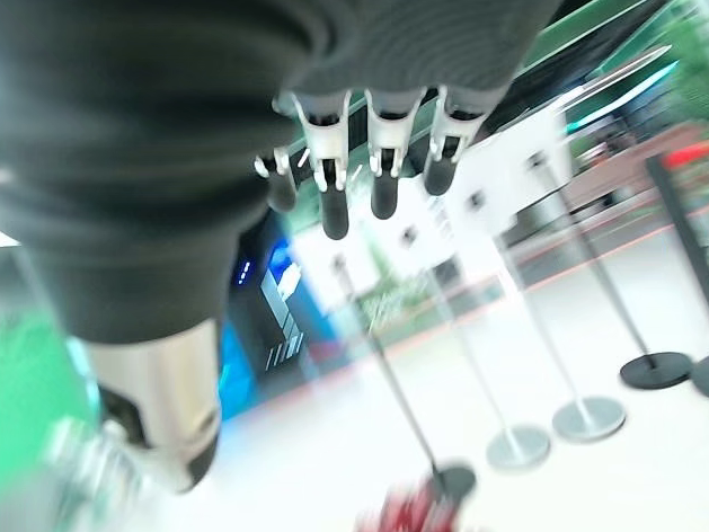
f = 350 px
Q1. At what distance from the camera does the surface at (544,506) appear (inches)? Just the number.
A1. 49.4

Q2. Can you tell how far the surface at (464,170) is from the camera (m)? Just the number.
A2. 1.328

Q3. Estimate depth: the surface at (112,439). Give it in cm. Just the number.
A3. 14.4

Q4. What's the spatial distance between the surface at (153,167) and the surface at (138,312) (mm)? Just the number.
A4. 63

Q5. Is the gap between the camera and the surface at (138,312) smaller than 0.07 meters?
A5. no

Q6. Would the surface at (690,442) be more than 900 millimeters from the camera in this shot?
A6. yes

